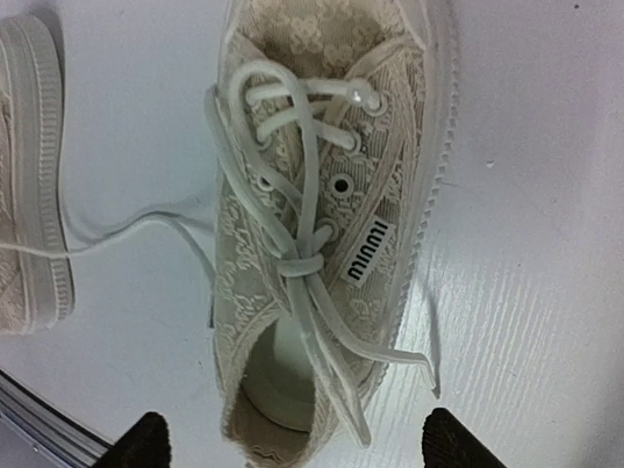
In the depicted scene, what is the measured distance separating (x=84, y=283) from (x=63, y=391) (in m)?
0.154

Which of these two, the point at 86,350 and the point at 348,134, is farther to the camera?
the point at 86,350

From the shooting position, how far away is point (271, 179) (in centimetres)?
13.8

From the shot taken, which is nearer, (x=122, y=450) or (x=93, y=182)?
(x=122, y=450)

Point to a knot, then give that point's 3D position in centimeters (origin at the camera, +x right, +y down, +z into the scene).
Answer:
(306, 260), at (-0.2, 0.9, 13.0)

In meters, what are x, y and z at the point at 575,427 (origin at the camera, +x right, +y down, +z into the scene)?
(0.155, 0.113, 0.181)

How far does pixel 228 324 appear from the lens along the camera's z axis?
0.511 feet

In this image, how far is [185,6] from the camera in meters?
0.195

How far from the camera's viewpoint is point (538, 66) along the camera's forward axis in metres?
0.150

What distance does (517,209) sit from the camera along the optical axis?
0.555 ft

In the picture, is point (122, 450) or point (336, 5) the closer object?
point (122, 450)

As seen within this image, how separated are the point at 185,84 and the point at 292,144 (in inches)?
4.19

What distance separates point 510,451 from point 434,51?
127 millimetres

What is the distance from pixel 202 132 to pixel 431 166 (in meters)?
0.127

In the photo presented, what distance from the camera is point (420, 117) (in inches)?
5.30

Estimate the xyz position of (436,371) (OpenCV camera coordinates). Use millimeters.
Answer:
(67, 74, 201)

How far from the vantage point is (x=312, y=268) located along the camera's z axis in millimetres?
130

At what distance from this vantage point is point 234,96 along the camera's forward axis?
138mm
